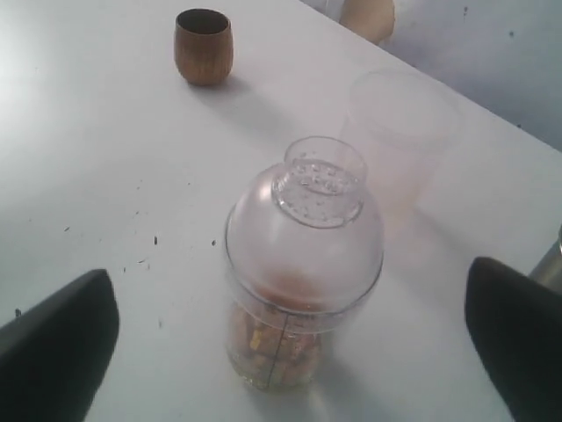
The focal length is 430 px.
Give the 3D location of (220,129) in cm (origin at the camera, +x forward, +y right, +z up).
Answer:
(52.7, -7.2, 7.6)

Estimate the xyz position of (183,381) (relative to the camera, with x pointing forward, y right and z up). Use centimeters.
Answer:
(32.3, -7.1, -14.0)

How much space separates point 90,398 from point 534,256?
48.0 centimetres

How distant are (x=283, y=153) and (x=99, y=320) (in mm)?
414

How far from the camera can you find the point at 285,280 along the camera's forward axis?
0.698 ft

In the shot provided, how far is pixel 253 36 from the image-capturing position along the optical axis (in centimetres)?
70.0

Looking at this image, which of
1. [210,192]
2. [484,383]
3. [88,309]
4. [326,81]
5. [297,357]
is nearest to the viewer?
[88,309]

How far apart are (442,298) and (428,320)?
0.098 feet

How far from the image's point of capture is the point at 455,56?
68.5 cm

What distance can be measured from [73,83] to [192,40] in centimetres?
16.3

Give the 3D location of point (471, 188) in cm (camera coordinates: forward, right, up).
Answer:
(51.9, 22.9, 0.4)

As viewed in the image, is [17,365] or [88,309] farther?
[88,309]

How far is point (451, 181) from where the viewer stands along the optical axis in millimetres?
522

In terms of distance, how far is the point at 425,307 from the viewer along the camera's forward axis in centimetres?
39.7

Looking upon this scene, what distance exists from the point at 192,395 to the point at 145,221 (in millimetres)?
169

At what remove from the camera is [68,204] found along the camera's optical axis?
41.7 centimetres

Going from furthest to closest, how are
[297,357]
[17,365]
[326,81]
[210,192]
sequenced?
[326,81]
[210,192]
[297,357]
[17,365]

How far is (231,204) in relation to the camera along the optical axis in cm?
44.7

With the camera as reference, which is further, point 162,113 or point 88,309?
point 162,113

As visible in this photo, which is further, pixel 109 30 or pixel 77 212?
pixel 109 30

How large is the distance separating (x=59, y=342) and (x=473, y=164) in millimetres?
548

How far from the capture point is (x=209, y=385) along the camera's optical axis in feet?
1.06

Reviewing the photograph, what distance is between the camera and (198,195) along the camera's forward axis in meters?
0.45
